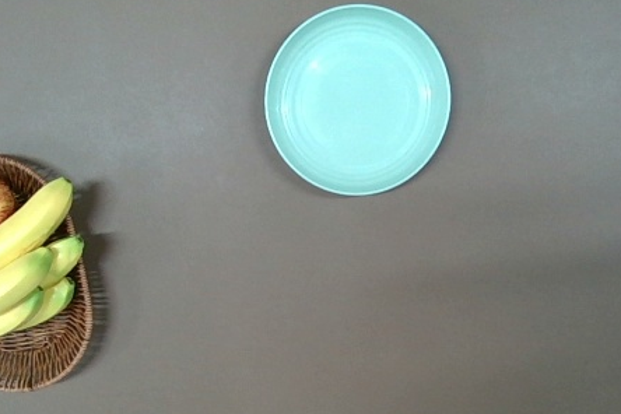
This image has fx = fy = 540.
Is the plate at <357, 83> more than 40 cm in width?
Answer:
No.
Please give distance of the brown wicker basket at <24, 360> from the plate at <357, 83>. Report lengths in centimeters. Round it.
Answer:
51 cm.
